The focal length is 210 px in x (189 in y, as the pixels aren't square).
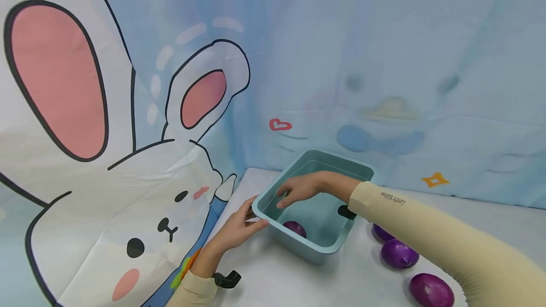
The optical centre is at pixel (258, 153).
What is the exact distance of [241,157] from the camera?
82.0 cm

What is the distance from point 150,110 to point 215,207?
427mm

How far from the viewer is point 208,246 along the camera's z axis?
468 mm

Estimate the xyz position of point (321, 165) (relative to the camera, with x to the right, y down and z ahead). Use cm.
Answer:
(20.6, 4.3, 68.1)

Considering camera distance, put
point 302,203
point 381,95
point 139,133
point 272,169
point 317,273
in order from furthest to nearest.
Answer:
point 272,169, point 302,203, point 317,273, point 381,95, point 139,133

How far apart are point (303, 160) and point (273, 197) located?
6.78 inches

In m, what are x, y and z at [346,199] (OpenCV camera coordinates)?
(0.169, 0.098, 0.403)

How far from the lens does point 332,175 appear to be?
422mm

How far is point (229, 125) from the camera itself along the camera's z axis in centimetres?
66.0

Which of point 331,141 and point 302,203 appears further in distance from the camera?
point 302,203

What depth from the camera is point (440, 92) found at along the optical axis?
44.2 cm

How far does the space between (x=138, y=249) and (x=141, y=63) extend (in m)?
0.386

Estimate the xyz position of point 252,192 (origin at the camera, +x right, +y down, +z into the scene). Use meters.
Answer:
(-0.025, 0.171, 0.828)

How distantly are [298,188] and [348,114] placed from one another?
0.278m

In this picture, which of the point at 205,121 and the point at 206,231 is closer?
the point at 205,121

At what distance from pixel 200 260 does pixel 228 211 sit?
28.6 cm

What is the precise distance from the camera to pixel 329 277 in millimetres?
538

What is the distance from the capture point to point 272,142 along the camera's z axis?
0.738 metres

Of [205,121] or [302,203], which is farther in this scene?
[302,203]

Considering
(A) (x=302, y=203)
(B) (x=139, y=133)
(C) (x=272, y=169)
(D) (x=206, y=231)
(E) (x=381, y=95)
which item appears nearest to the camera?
(B) (x=139, y=133)

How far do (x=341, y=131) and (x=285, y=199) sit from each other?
0.292m

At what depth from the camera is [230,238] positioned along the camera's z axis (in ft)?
1.556

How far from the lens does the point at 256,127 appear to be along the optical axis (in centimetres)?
69.2
